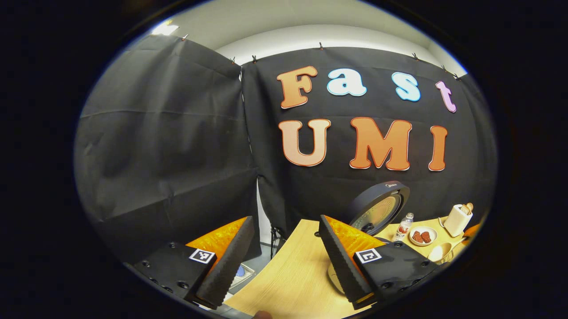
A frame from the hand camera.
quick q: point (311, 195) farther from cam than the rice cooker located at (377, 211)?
yes
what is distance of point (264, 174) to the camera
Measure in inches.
Roughly 40.1 in from the viewpoint.
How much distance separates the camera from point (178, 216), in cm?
Around 42.2 cm.
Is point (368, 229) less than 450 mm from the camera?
yes
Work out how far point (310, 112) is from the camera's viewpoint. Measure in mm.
774 mm from the camera.
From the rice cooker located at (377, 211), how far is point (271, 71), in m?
Around 1.105 m.
